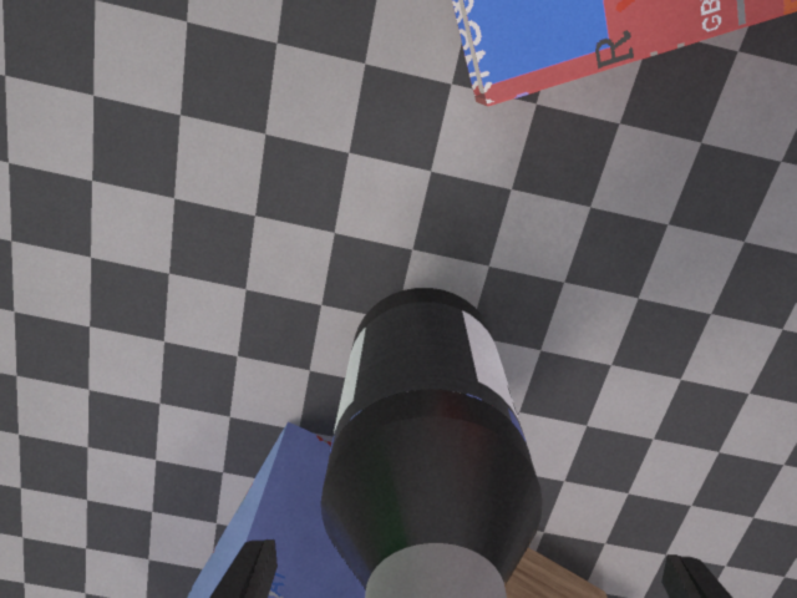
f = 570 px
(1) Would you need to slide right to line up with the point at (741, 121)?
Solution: yes
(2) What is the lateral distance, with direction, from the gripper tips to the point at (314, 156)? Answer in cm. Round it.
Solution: For the point at (314, 156): 5 centimeters left.
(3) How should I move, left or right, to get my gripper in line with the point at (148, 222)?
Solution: I'd say left.
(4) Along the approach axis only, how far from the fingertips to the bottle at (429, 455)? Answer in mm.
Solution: 21 millimeters from the fingertips.
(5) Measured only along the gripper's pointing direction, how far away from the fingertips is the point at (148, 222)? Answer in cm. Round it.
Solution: Approx. 11 centimeters.
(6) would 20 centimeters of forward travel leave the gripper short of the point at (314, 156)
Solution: no
